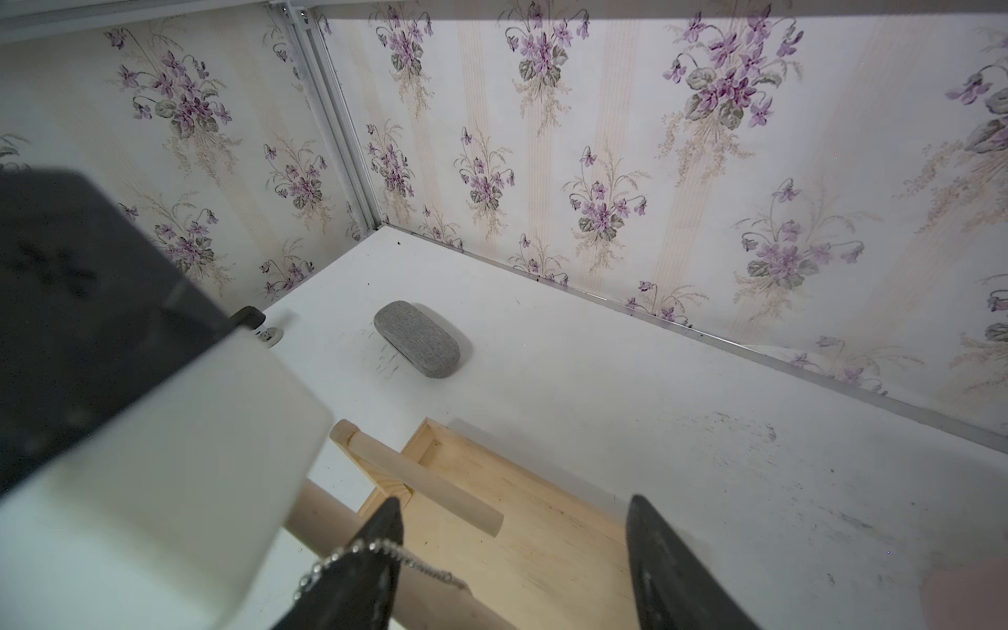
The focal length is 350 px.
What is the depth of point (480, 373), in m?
0.49
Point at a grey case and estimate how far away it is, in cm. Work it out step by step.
Position in the image: (411, 331)
Endpoints: (403, 354), (433, 322)
Apparent size = √((433 - 403)² + (354 - 322)²) = 44 px
Real size ≈ 6.0 cm
Distance from the camera = focal length · real size / apparent size = 350 · 6.0 / 44 = 47.7 cm
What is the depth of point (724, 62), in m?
0.36
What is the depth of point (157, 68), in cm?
48.7
